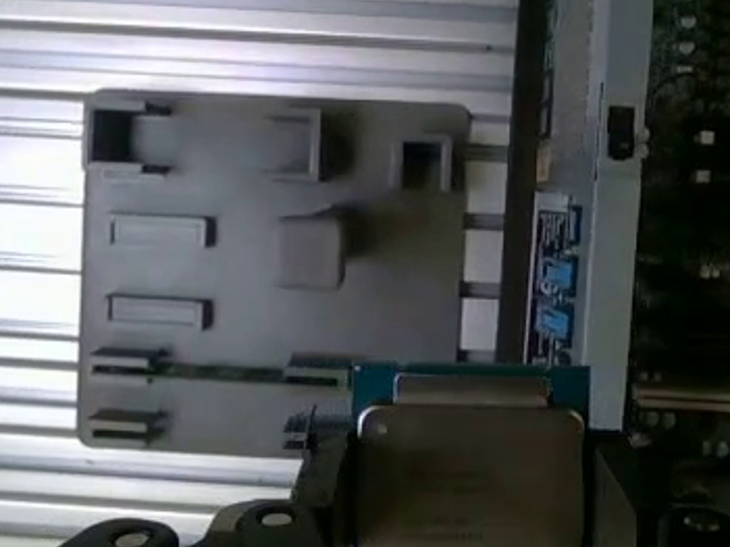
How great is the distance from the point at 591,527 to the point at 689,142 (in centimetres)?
32.8

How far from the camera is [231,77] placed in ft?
1.544

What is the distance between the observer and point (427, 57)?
18.14 inches

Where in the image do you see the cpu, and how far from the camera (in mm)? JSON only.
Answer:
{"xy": [466, 500], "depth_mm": 159}

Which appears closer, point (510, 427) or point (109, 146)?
point (510, 427)

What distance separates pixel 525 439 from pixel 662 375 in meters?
0.318

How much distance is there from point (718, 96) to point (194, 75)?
0.294 metres

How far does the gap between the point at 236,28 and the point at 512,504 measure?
1.229 feet

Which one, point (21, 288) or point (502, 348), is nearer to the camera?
point (502, 348)

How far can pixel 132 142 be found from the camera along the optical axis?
0.473m

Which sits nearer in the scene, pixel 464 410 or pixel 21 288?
pixel 464 410

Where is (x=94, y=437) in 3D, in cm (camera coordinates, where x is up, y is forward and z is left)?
(-9.0, 47.0, 14.9)

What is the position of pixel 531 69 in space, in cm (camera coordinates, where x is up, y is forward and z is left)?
(11.1, 43.8, -9.1)

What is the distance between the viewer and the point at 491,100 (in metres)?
0.461

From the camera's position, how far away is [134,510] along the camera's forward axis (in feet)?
1.662

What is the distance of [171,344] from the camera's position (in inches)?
19.02

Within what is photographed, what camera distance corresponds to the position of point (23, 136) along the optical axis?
0.484 m

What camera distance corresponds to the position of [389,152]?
0.462 metres
